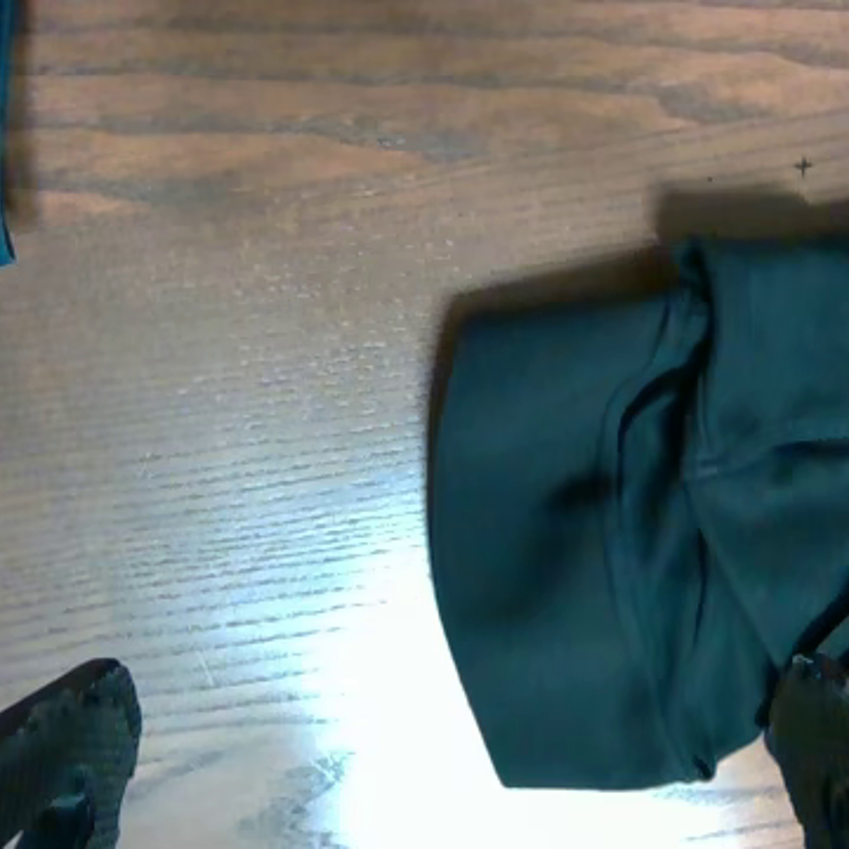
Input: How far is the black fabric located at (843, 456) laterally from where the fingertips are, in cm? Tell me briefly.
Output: Approximately 13.3 centimeters right.
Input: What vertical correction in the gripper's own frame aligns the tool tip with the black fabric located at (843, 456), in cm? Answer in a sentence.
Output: It's 5.3 centimeters down in the gripper's frame.
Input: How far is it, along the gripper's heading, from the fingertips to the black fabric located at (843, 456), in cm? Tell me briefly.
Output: 16.1 centimeters along the approach axis.
